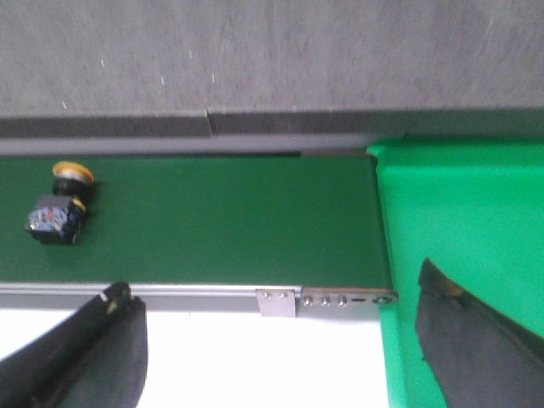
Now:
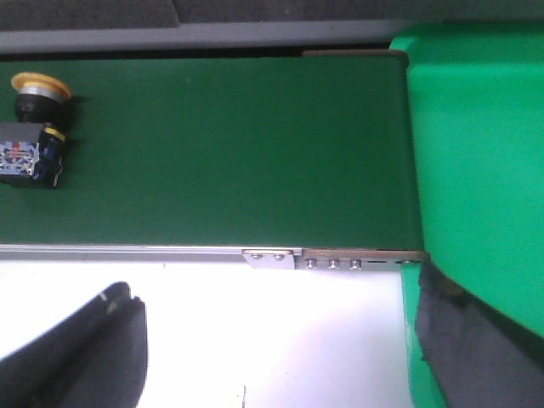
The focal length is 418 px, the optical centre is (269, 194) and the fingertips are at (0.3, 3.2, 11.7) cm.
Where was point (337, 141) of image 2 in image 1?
[325, 212]
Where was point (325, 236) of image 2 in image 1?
[317, 278]
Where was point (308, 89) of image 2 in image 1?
[303, 177]
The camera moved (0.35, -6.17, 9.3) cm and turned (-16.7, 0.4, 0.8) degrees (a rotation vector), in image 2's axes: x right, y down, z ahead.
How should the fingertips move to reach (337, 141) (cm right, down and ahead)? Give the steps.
Same point in image 1: (325, 212)
Lens distortion: small
Corrected for the turn = (325, 212) rotated by (16.7, -0.4, -0.8) degrees = (323, 87)
Parallax in y = 87 − 141 = -54 px
Pixels from centre = 87 − 194 = -107 px
Depth = (focal length × move down − pixels from centre × move ahead) ÷ parallax = (418 × (-6.17) − (-107) × 9.3) ÷ (-54) = (-2579.06 − (-995.1)) ÷ (-54) = -1583.96 ÷ (-54) = 29.3 cm
Right of the camera = (x − centre x) × depth ÷ focal length = (337 − 269) × 29.3 ÷ 418 = 4.8 cm
Down from the camera = (y − centre y) × depth ÷ focal length = (141 − 194) × 29.3 ÷ 418 = -3.7 cm
Offset = (right, down, depth) − fingertips = (4.8, -3.7, 29.3) − (0.3, 3.2, 11.7) = (4.5, -6.9, 17.6) cm
Would the fingertips close on that exact spot? no
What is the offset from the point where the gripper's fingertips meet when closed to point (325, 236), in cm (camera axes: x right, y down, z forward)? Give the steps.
Same point in image 1: (317, 278)
Lens distortion: small
Corrected for the turn = (317, 278) rotated by (16.7, -0.4, -0.8) degrees = (314, 154)
Parallax in y = 154 − 236 = -82 px
Pixels from centre = 154 − 194 = -40 px
Depth = (focal length × move down − pixels from centre × move ahead) ÷ parallax = (418 × (-6.17) − (-40) × 9.3) ÷ (-82) = (-2579.06 − (-372)) ÷ (-82) = -2207.06 ÷ (-82) = 26.9 cm
Right of the camera = (x − centre x) × depth ÷ focal length = (325 − 269) × 26.9 ÷ 418 = 3.6 cm
Down from the camera = (y − centre y) × depth ÷ focal length = (236 − 194) × 26.9 ÷ 418 = 2.7 cm
Offset = (right, down, depth) − fingertips = (3.6, 2.7, 26.9) − (0.3, 3.2, 11.7) = (3.3, -0.5, 15.2) cm
Would the fingertips close on that exact spot? no
